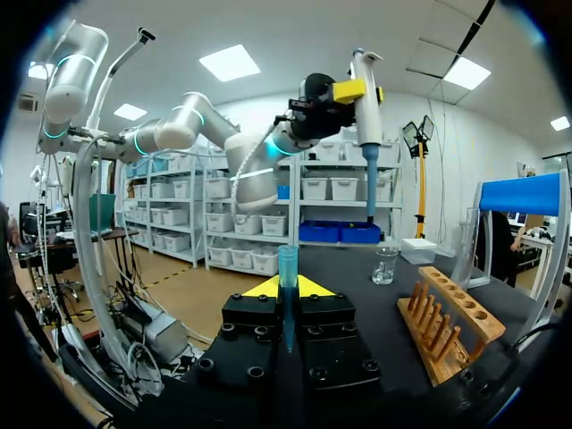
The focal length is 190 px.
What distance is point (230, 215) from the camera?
2.287m

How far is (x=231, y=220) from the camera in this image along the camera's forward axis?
7.594 feet

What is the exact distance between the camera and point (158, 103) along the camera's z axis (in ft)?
7.898

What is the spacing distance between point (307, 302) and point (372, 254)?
0.696 metres

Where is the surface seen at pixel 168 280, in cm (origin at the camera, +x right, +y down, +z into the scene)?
(-144.4, 84.9, 179.2)

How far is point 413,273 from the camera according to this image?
1.468ft

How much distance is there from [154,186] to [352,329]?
3371 millimetres

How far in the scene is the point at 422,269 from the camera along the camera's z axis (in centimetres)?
28.1

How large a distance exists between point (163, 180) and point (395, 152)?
3698 millimetres

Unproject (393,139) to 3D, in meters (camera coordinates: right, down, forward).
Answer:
(1.409, -0.936, 2.160)

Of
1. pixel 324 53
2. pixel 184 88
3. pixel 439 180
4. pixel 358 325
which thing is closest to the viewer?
pixel 358 325

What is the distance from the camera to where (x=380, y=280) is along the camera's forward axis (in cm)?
41.5

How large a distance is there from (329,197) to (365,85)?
1896 millimetres

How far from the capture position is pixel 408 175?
6.931 ft

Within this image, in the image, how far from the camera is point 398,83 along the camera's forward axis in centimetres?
187.0

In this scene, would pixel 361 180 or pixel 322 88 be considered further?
pixel 361 180

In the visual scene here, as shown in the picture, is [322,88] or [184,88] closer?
[322,88]

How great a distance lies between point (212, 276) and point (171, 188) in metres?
1.646

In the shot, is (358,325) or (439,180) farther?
(439,180)

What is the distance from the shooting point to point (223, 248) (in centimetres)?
219.9

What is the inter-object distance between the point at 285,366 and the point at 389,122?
2.795m

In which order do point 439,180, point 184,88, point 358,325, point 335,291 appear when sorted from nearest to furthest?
1. point 358,325
2. point 335,291
3. point 439,180
4. point 184,88

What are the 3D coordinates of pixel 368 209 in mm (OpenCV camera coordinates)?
(88, 1, 197)
